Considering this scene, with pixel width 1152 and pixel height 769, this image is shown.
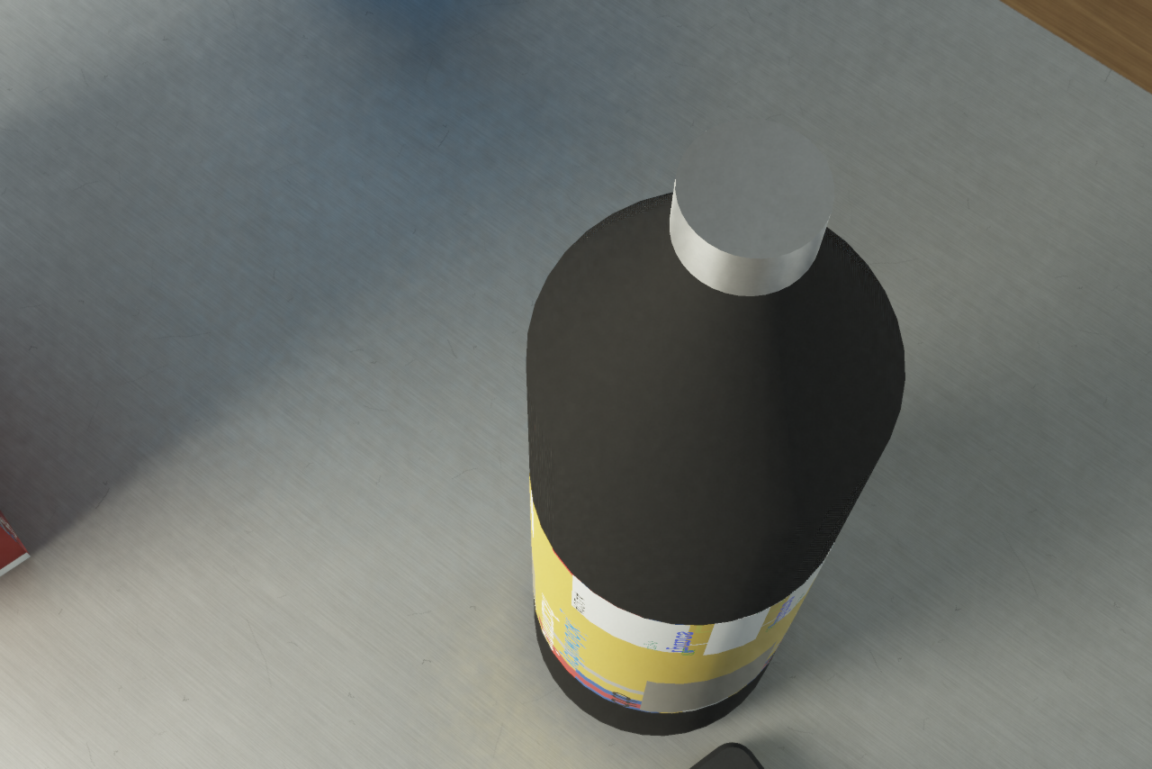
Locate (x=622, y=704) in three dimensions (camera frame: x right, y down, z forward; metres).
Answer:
(0.015, 0.105, 0.540)

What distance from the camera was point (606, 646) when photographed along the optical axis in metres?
0.48

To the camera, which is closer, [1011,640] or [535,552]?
[535,552]

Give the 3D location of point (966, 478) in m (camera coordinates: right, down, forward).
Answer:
(0.147, 0.035, 0.617)

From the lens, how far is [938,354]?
2.089ft

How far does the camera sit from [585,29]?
69.2cm

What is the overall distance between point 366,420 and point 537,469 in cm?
22.4

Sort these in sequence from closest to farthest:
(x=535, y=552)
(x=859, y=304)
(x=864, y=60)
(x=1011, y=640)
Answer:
(x=859, y=304) → (x=535, y=552) → (x=1011, y=640) → (x=864, y=60)

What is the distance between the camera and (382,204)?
65.9 cm

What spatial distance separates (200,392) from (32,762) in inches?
5.78

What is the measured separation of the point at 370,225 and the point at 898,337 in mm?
320

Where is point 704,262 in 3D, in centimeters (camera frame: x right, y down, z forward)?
(2.4, -2.3, 31.1)

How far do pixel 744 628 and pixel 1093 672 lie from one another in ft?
0.66

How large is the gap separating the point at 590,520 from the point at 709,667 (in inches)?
4.57

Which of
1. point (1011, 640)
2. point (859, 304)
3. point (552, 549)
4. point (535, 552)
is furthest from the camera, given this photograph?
point (1011, 640)

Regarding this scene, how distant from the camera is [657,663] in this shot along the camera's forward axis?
478 mm

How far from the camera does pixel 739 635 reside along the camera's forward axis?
0.46m

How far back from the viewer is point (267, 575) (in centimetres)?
59.9

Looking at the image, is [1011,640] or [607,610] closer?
[607,610]

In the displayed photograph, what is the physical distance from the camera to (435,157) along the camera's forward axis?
0.67 meters

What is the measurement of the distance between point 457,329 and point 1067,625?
9.95 inches

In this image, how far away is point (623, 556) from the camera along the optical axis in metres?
0.40
